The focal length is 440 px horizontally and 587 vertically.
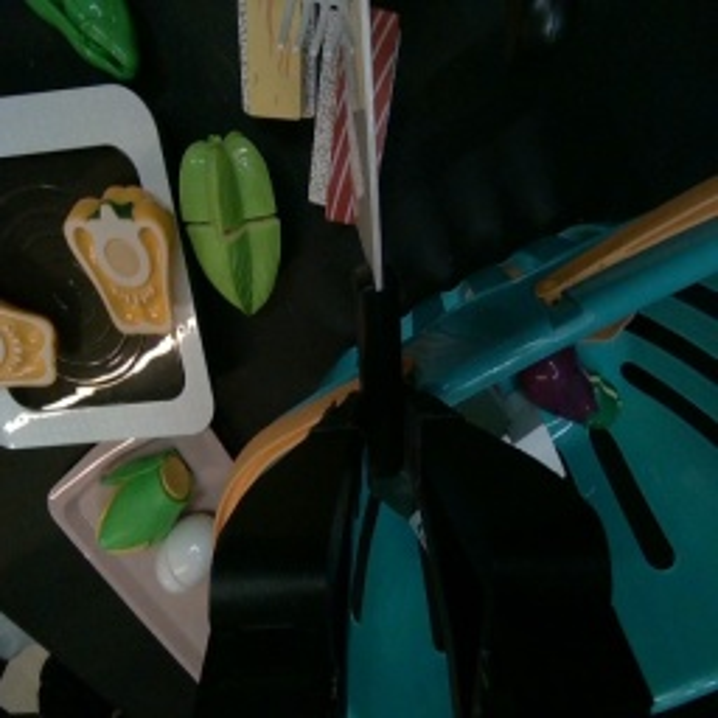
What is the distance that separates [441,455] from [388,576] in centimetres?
22.5

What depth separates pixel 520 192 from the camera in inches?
10.34

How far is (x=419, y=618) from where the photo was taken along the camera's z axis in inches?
11.63

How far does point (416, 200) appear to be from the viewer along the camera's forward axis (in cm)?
26.5

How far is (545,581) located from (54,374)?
0.918ft

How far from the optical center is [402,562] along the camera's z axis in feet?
1.018

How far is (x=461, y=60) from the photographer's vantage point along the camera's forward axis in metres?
0.239

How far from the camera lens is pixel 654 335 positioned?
0.256 metres

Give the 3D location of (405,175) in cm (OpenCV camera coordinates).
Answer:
(2.8, -8.2, 26.0)

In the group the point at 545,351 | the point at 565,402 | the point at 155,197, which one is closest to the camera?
the point at 545,351

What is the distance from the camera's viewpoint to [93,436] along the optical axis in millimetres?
291

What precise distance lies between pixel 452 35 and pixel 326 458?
0.209 m

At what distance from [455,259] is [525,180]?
53 millimetres

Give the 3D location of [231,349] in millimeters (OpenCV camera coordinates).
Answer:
(-87, -6, 302)

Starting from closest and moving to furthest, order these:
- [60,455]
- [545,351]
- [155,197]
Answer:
[545,351] < [155,197] < [60,455]

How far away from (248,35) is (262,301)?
0.348ft

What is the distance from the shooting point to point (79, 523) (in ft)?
1.171

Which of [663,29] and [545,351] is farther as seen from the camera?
[663,29]

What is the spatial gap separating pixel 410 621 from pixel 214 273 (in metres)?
0.209

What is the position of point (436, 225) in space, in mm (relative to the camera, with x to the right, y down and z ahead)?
(48, -62, 270)

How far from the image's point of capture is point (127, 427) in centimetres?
28.8

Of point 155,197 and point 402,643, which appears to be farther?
point 402,643

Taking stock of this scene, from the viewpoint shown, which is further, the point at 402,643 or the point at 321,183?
the point at 402,643
